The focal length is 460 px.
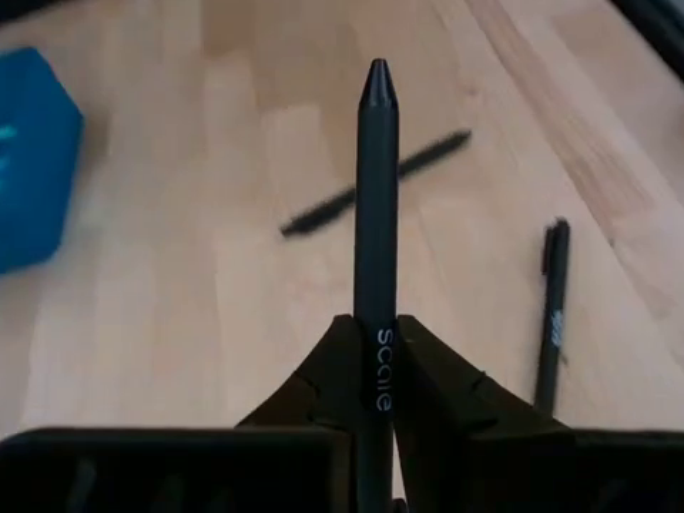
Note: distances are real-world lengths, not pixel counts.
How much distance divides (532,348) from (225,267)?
19.5 cm

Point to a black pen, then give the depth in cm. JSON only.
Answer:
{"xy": [376, 214], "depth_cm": 10.2}

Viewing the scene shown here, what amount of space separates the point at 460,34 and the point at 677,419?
11.95 inches

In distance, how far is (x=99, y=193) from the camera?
0.373 metres

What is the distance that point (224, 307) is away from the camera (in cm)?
29.6

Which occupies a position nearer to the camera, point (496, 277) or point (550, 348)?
point (550, 348)

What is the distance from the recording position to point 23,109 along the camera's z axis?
339 mm

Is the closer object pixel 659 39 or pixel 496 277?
pixel 496 277

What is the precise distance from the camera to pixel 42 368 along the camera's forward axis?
0.301 meters

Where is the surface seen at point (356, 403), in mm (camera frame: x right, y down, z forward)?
(2, 21, 66)

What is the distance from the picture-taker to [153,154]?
15.00 inches

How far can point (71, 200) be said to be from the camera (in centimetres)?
37.6

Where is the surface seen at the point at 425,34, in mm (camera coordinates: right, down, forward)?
(68, -182, 381)

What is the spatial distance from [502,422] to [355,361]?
27 mm

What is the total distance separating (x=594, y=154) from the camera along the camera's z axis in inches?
11.56

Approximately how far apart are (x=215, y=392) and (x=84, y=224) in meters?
0.190

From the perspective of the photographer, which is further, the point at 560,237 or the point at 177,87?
the point at 177,87

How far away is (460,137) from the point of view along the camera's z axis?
316 millimetres
